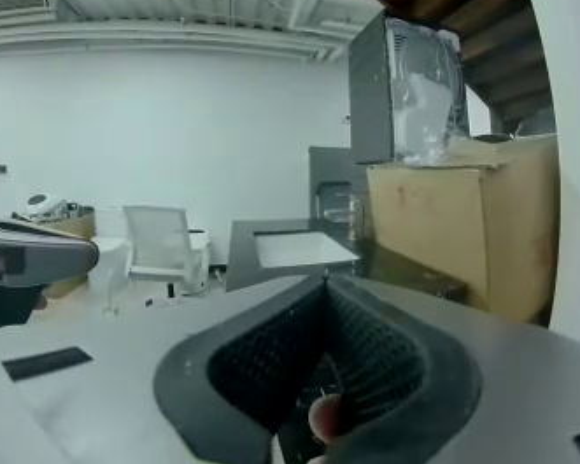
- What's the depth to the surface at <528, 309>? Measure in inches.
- About 20.3 in.
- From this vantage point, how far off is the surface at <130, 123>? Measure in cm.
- About 254.3 cm.
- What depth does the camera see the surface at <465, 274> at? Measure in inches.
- About 21.0 in.
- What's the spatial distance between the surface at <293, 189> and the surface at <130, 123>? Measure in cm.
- About 196.0 cm.
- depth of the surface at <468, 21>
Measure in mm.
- About 1206 mm.
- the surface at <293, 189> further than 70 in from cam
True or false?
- True.
